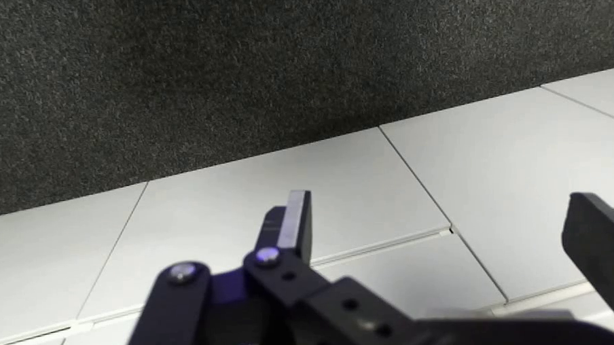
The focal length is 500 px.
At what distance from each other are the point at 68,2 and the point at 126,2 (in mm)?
139

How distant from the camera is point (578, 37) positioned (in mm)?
1398

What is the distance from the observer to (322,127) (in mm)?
1475

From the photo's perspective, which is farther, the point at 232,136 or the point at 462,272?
the point at 232,136

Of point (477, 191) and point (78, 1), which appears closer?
point (477, 191)

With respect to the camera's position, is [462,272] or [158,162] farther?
[158,162]

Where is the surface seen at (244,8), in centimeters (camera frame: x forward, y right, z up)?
(133.2, -16.6, 43.9)

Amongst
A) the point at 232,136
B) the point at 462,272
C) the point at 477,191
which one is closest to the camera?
the point at 462,272

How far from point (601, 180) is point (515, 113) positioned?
42.5cm

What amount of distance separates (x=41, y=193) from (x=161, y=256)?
0.75 metres

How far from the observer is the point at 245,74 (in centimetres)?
140.6

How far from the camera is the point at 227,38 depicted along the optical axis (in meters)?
1.36

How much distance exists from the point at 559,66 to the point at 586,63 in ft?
0.29

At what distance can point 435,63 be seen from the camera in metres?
1.40

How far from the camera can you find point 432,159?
1.09m

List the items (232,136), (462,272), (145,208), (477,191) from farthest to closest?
(232,136), (145,208), (477,191), (462,272)

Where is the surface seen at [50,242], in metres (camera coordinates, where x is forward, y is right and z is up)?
(1.137, -0.549, -0.149)

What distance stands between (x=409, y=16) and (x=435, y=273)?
0.85m

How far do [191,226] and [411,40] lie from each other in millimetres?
785

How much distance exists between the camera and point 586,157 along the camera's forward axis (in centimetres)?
93.3

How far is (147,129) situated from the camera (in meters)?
1.46

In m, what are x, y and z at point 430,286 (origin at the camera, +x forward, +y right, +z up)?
(0.691, 0.174, -0.160)

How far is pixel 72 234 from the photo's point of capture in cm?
114.9
